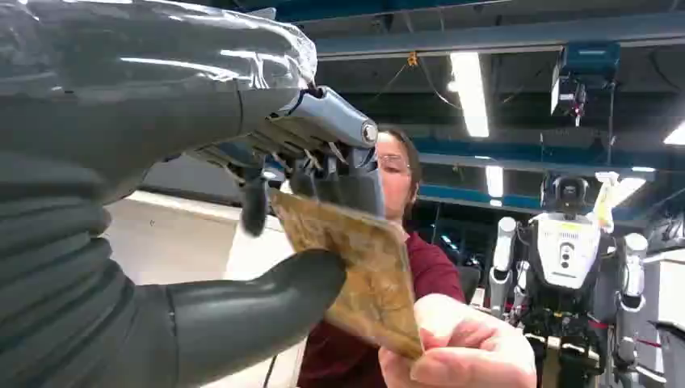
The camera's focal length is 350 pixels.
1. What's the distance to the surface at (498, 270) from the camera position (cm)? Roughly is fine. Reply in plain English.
The surface at (498, 270) lies at roughly 205 centimeters from the camera.
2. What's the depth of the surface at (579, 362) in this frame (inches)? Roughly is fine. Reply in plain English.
Along the camera's viewing axis, the surface at (579, 362) is 69 inches out.
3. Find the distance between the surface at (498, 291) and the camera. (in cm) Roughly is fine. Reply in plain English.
From where the picture was taken, the surface at (498, 291) is about 202 centimeters away.
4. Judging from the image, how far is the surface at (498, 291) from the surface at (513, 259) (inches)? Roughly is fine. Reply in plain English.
The Euclidean distance from the surface at (498, 291) to the surface at (513, 259) measures 8 inches.
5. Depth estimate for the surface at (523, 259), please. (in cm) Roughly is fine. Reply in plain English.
The z-distance from the camera to the surface at (523, 259) is 207 centimeters.
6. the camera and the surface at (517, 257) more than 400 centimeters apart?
no
